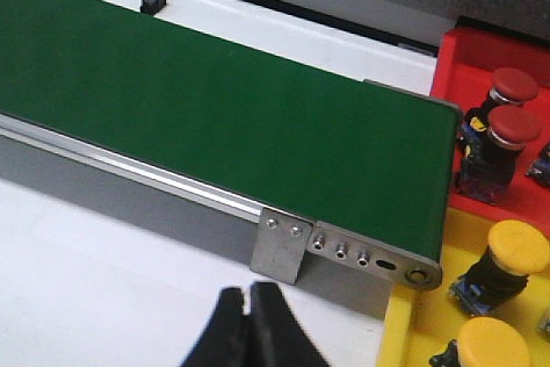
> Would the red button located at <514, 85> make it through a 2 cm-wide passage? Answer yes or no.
No
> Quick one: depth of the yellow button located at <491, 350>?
29.3 cm
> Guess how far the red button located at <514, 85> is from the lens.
44.7 cm
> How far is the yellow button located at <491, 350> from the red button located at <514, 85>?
23.6 cm
